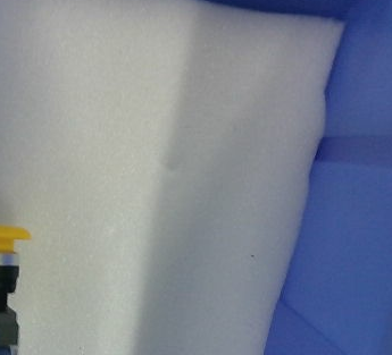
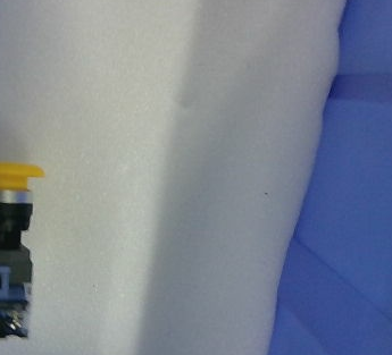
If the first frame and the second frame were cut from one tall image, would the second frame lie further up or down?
down
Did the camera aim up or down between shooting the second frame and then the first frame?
up
